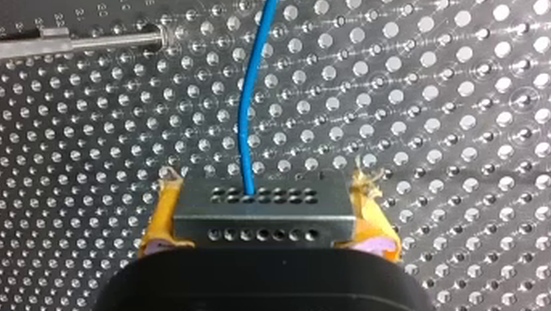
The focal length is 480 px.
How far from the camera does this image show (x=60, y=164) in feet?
1.320

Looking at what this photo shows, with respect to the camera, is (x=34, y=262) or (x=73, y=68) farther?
(x=34, y=262)

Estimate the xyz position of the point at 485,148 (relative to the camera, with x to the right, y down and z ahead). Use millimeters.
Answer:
(127, -4, 295)

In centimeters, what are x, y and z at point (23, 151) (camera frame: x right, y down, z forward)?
(-21.8, -0.3, 41.1)

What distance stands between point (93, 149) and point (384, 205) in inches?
9.18

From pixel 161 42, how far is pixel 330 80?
121 mm

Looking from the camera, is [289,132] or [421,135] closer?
[421,135]

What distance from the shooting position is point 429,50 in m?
0.290

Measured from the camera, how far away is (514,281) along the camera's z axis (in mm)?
313

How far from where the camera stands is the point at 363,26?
298 millimetres

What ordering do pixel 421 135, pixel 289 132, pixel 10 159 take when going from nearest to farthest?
1. pixel 421 135
2. pixel 289 132
3. pixel 10 159

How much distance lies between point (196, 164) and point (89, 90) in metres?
0.104

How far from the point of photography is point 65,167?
1.317 ft

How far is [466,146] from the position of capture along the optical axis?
0.298m

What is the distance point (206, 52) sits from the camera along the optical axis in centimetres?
33.3

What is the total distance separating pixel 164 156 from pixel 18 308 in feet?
0.832

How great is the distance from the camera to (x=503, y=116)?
288 millimetres
